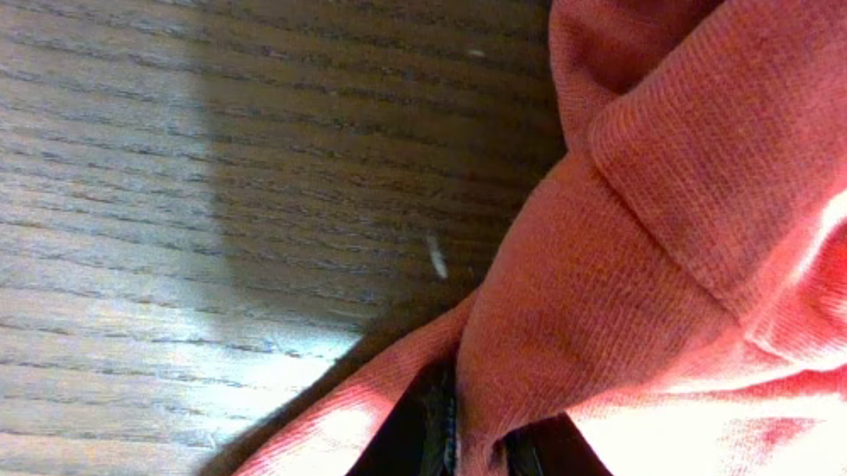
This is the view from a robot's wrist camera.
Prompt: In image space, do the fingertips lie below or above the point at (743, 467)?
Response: above

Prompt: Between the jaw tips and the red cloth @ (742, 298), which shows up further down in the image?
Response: the jaw tips

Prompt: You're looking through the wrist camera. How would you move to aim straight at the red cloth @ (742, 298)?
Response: right by 3.9 cm, then up by 2.4 cm

